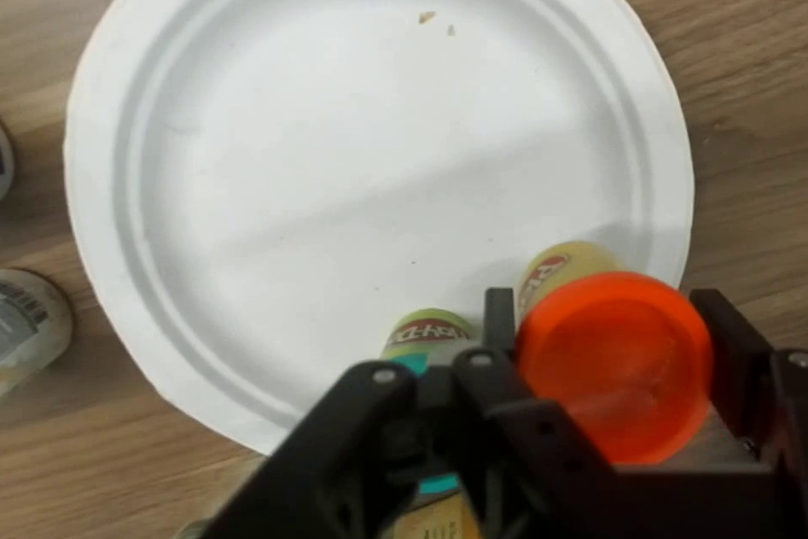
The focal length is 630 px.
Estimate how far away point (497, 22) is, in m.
0.215
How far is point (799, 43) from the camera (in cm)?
22.5
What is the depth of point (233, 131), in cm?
22.6
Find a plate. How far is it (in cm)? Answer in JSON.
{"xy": [374, 109], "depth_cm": 22.6}
